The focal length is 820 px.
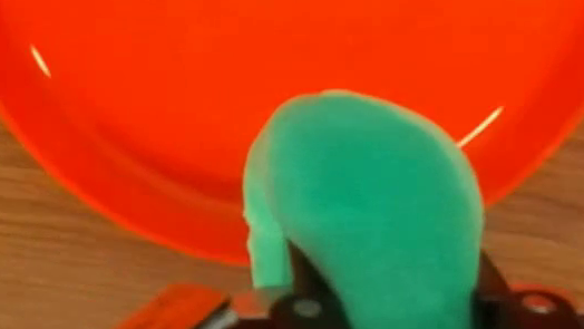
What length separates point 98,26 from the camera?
233mm

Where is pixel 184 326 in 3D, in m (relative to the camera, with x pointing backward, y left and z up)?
(-0.118, 0.016, -0.024)

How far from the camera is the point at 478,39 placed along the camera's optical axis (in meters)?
0.240

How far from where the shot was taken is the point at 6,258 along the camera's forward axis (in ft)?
0.821

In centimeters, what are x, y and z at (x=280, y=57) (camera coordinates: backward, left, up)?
(-23.7, 0.4, 3.1)

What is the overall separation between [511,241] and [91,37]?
0.460ft

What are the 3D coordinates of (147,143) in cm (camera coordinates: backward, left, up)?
(-24.0, 4.3, 0.6)

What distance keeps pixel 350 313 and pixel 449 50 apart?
128mm

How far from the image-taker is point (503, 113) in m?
0.244

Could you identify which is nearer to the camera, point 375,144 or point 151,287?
point 375,144

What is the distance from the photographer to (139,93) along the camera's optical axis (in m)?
0.237

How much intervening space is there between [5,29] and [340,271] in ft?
0.450

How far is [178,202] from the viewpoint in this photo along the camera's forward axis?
23.9 cm

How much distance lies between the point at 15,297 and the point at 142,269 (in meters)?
0.042

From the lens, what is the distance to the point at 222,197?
24.5 cm

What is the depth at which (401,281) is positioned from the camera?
139 millimetres

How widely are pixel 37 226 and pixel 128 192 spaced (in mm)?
36

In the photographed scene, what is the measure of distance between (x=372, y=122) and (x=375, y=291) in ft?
0.123

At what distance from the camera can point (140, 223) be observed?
231mm

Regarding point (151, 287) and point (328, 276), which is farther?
point (151, 287)
